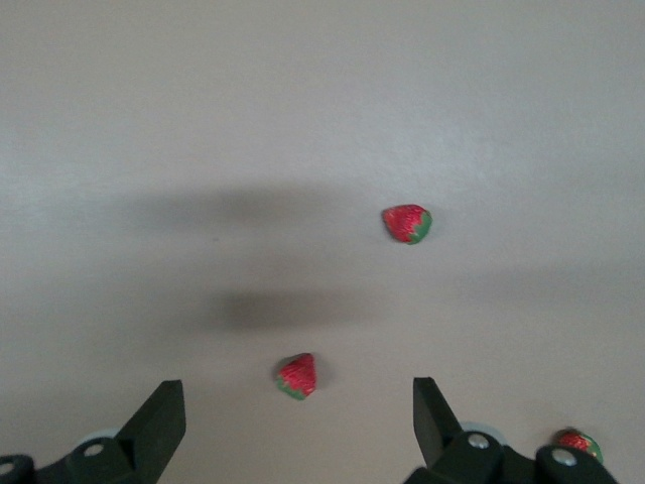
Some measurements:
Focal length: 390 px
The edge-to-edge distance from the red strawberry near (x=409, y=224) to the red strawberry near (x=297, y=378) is 12.5 centimetres.
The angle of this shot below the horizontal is 82 degrees.
